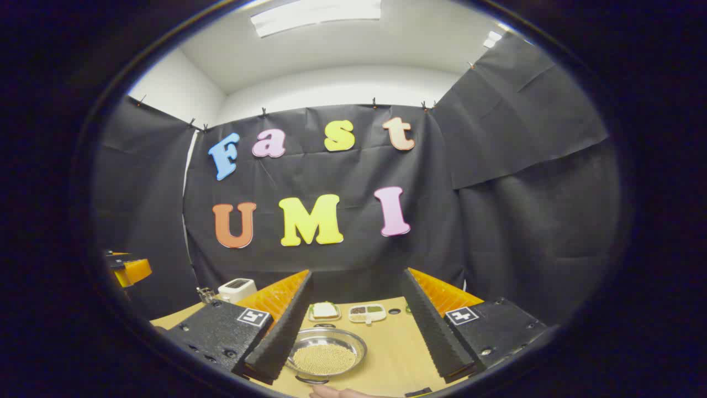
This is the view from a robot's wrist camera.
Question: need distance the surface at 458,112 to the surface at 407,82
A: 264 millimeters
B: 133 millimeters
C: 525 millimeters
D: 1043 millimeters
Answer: D

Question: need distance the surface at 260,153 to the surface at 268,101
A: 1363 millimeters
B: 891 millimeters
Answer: B

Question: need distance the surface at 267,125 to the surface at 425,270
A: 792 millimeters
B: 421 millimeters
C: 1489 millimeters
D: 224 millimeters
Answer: C

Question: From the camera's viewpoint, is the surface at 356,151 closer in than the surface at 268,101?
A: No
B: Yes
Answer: B

